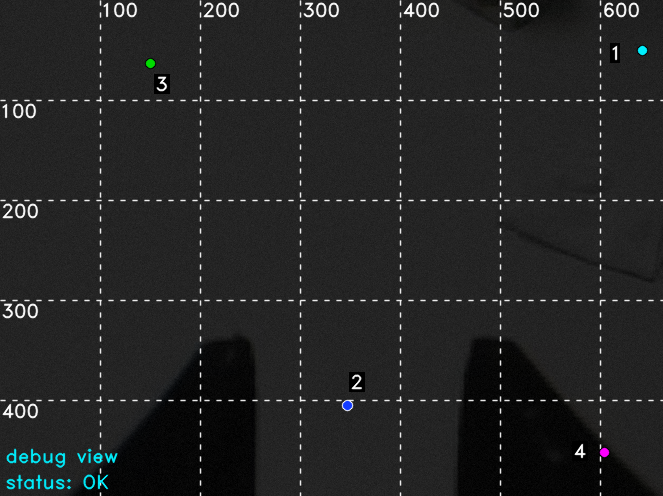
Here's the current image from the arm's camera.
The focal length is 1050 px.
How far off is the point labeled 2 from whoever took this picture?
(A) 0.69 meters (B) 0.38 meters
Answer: B
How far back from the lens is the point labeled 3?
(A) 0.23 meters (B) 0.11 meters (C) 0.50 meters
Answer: C
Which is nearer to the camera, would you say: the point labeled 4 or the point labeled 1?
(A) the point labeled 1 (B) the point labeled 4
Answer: B
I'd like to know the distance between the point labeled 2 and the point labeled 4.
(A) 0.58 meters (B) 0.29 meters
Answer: B
